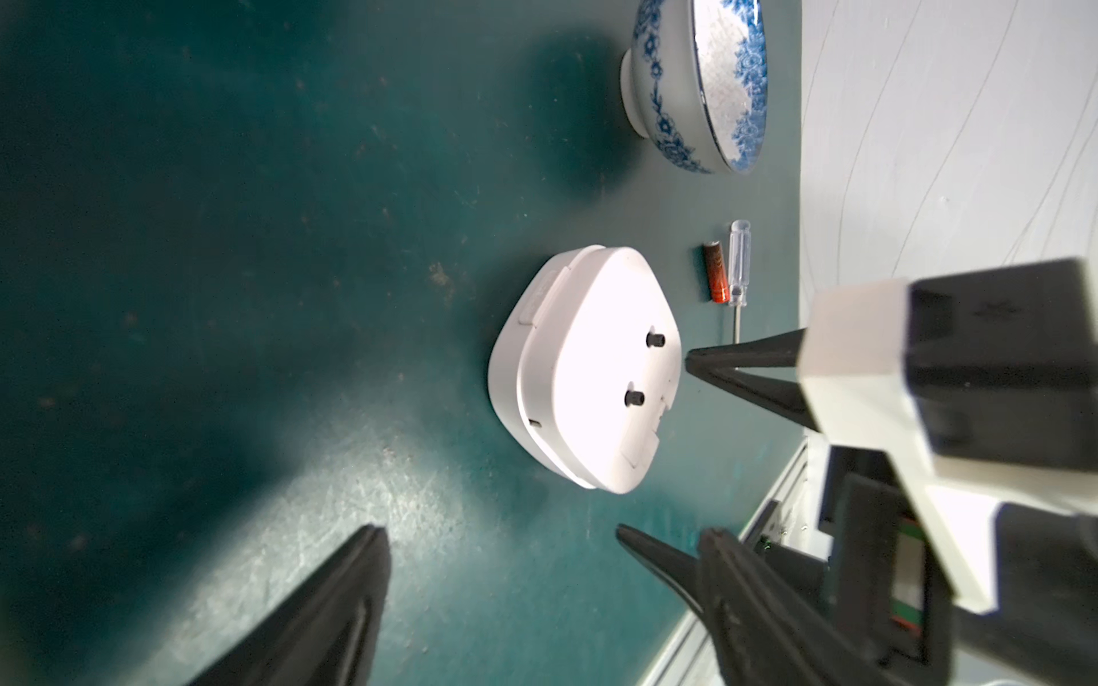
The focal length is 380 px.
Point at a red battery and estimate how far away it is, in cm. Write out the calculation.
Pixel: (715, 255)
Edge pixels: (711, 242), (722, 303)
Size in the image = √((722 − 711)² + (303 − 242)²) = 62 px
Actual size ≈ 4.8 cm
Depth = focal length × actual size / size in the image = 380 × 4.8 / 62 = 29.4 cm
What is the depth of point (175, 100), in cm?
8.8
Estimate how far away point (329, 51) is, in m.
0.111
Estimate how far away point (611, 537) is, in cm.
22.8
